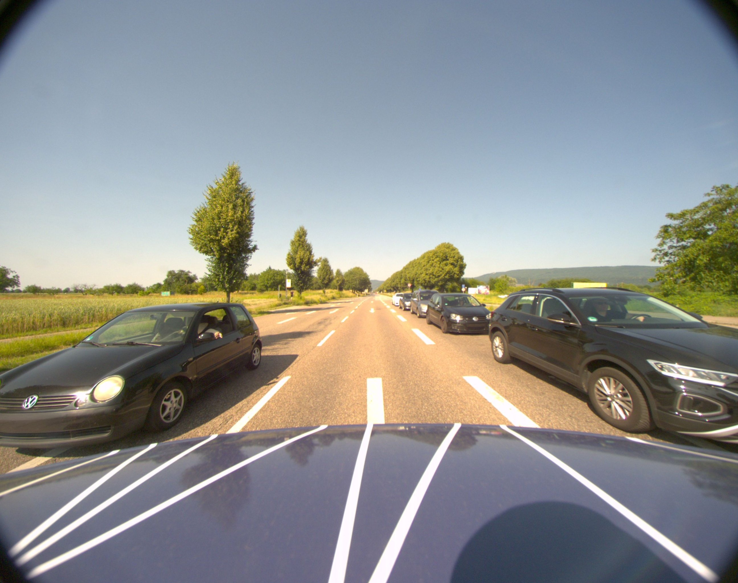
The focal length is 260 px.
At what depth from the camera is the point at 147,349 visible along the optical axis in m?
4.33

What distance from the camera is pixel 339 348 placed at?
25.8ft

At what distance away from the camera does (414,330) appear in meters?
10.8

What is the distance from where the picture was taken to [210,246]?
17.6 m

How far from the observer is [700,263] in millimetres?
20382

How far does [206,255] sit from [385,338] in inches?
626

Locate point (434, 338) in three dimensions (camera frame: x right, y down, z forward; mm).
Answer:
(2225, 1534, 8963)

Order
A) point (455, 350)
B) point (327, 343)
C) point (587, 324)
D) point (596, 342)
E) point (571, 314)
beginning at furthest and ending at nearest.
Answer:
1. point (327, 343)
2. point (455, 350)
3. point (571, 314)
4. point (587, 324)
5. point (596, 342)

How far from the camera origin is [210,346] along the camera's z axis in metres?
4.00

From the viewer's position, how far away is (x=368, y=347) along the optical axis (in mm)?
7692

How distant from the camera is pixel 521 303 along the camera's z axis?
4963mm

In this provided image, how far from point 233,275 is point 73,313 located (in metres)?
8.26

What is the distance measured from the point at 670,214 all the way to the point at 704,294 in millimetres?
7964

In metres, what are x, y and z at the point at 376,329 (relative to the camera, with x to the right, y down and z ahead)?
(0.26, 1.55, 11.30)

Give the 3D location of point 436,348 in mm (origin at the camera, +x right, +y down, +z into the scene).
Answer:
(1881, 1550, 7434)

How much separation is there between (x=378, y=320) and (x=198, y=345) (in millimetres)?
10975

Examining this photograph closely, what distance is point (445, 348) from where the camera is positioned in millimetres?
7397

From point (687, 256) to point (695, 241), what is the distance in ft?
7.12

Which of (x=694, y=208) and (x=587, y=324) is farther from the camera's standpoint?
(x=694, y=208)

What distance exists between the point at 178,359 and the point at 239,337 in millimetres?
1426

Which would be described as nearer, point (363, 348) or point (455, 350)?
point (455, 350)

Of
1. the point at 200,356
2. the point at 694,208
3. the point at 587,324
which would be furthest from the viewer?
the point at 694,208

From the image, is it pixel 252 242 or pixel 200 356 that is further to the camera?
pixel 252 242
